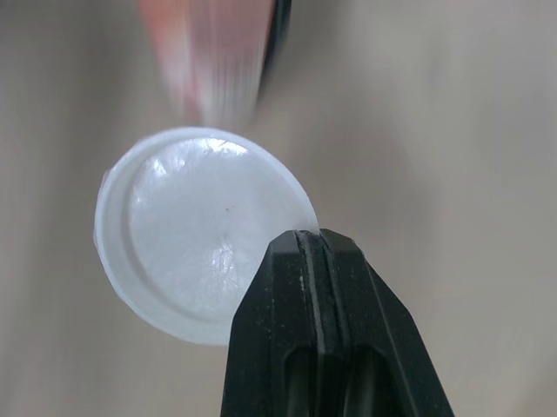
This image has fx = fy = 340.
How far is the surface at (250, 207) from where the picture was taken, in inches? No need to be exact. About 4 in.
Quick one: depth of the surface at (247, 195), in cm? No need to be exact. Maybe 11 cm.
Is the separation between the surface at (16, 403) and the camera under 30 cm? yes
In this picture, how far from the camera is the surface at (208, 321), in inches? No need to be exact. 5 in from the camera.
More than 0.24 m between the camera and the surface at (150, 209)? no
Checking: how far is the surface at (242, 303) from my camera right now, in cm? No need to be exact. Estimated at 7 cm.
